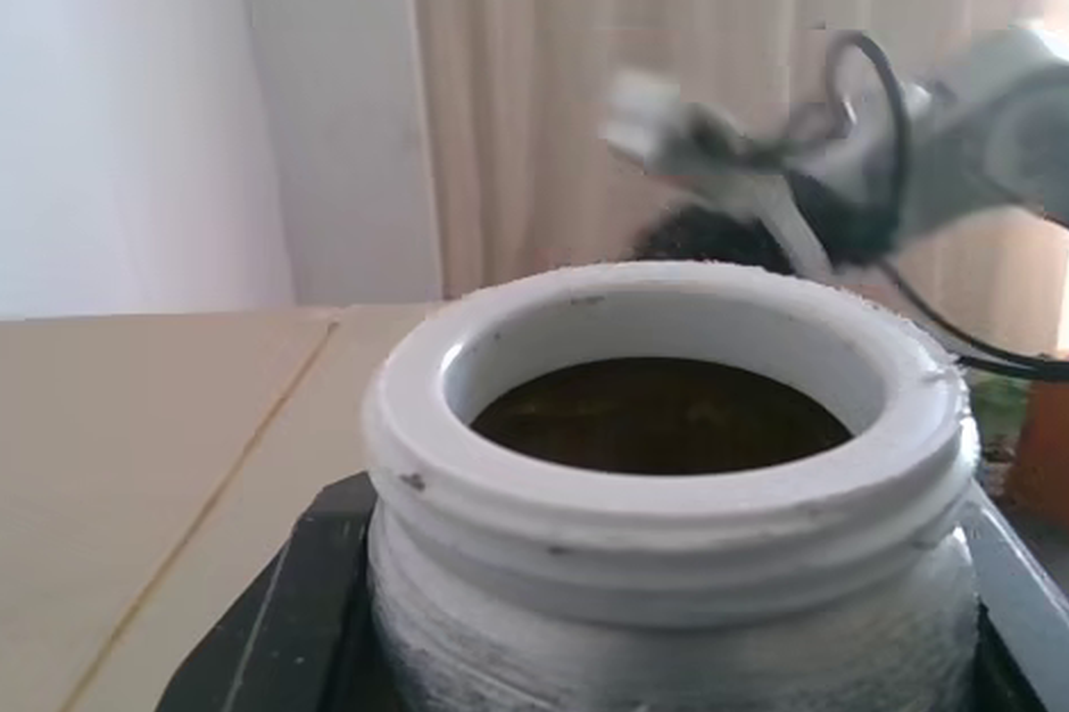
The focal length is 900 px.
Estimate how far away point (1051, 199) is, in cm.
33.8
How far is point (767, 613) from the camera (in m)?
0.054
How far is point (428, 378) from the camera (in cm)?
6.4
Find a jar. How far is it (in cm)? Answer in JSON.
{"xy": [617, 647], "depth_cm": 5.6}
